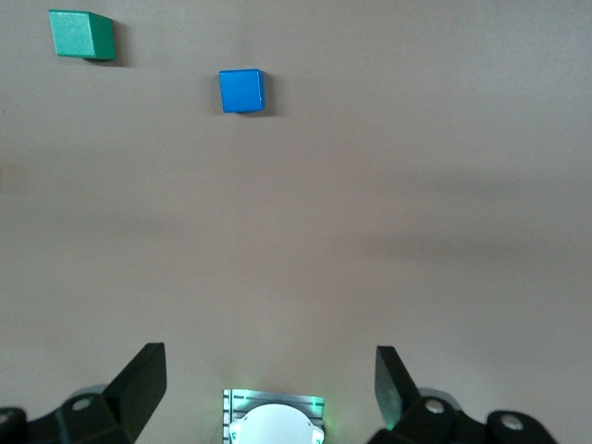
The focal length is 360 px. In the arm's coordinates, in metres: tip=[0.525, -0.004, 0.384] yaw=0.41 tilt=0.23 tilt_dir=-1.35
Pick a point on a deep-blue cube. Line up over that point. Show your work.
Deep-blue cube: at (241, 85)
Where the gripper would land: (299, 175)
Offset right in the picture ≈ -0.069 m
Offset up in the picture ≈ 0.124 m
Picture right, in the arm's axes = (cos(yaw), sin(yaw)) = (cos(0.41), sin(0.41)) = (0.917, 0.399)
Picture up, in the arm's axes = (-sin(yaw), cos(yaw)) = (-0.399, 0.917)
Move = offset right × picture right + offset up × picture up = -0.069 × (0.917, 0.399) + 0.124 × (-0.399, 0.917) = (-0.113, 0.086) m
Target = tip + move = (0.525, -0.004) + (-0.113, 0.086) = (0.412, 0.082) m
Length of the move = √((-0.113)² + 0.086²) = 0.142 m
Already lined up (within 0.02 m)? 0.142 ≥ 0.02, so no
